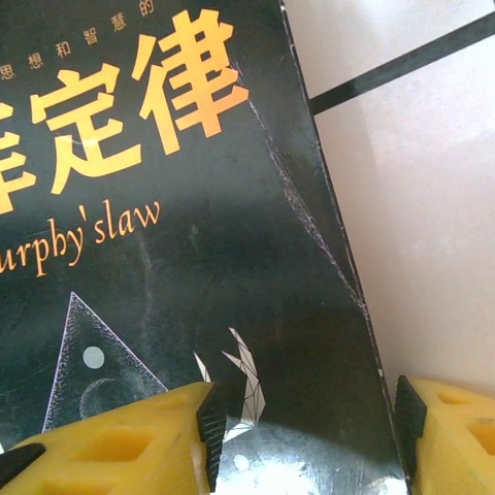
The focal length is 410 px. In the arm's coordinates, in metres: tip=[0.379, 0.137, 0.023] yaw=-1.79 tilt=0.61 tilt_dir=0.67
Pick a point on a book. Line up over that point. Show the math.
Book: pixel (160, 246)
Where the gripper would land: (309, 402)
Gap right in the image: about -0.032 m
Gap up in the image: about 0.036 m
Image right, in the arm's axes = (cos(yaw), sin(yaw)) = (cos(-1.79), sin(-1.79)) = (-0.217, -0.976)
Image up, in the arm's axes = (-sin(yaw), cos(yaw)) = (0.976, -0.217)
Move = gap right * image right + gap up * image up = -0.032 * (-0.217, -0.976) + 0.036 * (0.976, -0.217) = (0.042, 0.023) m
Goal = tip + move = (0.379, 0.137) + (0.042, 0.023) = (0.421, 0.160) m
Distance to move = sqrt(0.042^2 + 0.023^2) = 0.048 m
Lined up before moving (within 0.02 m)? 0.048 >= 0.02, so no
